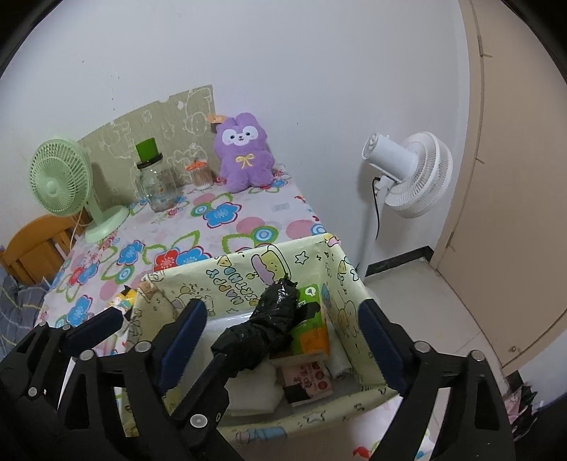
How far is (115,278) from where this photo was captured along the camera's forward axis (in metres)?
0.33

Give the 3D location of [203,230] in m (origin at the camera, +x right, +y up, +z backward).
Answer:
(-0.152, 0.024, -0.405)

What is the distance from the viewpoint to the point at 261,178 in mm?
502

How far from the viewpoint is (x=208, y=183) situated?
0.56 metres

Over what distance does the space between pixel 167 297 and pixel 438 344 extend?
1127mm

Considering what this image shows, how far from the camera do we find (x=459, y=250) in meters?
0.87

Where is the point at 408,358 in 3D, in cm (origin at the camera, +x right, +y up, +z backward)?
(4.7, -4.3, -6.3)

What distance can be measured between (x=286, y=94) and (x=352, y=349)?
619mm

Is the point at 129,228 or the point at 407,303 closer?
the point at 129,228

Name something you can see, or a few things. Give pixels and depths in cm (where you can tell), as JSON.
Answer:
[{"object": "white standing fan", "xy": [408, 173], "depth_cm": 52.8}, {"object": "beige door", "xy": [514, 177]}, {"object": "yellow cartoon-print storage box", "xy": [198, 279], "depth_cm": 19.4}, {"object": "small yellow tissue pack", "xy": [123, 296], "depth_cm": 26.2}, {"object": "purple plush rabbit", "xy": [245, 152], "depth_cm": 48.0}, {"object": "green-orange tissue pack", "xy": [311, 326], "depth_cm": 17.2}]

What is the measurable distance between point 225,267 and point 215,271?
0.43 inches

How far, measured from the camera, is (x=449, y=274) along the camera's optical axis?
98.4cm

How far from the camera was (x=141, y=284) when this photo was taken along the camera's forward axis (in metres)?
0.17

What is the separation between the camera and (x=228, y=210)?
45.1 cm

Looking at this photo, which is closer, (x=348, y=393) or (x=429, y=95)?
(x=348, y=393)

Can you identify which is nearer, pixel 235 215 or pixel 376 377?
pixel 376 377

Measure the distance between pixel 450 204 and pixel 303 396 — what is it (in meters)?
1.17

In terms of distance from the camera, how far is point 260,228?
0.39m
